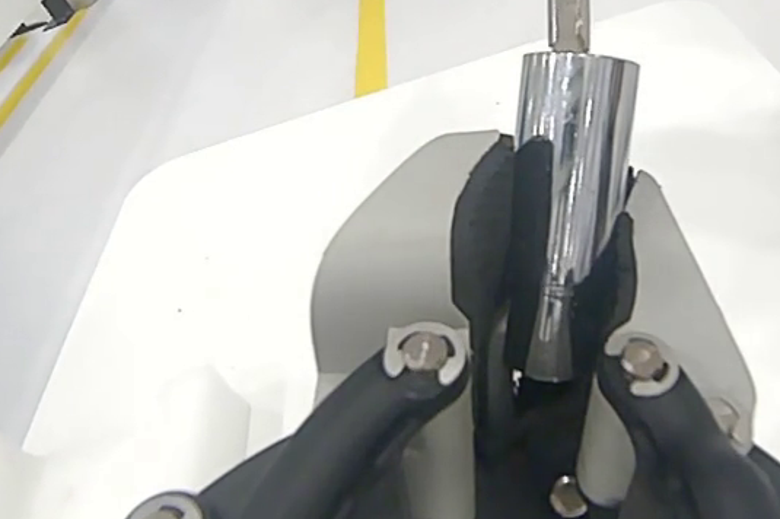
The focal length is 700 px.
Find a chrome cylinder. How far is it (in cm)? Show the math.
Location: (572, 99)
Endpoints: (549, 381), (581, 53)
Size in pixels = √((581 - 549)² + (381 - 53)²) = 330 px
Actual size ≈ 5.5 cm
Distance = focal length × actual size / size in pixels = 700 × 5.5 / 330 = 11.7 cm
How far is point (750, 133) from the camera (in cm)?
50.1
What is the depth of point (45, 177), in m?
2.25
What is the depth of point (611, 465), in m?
0.09
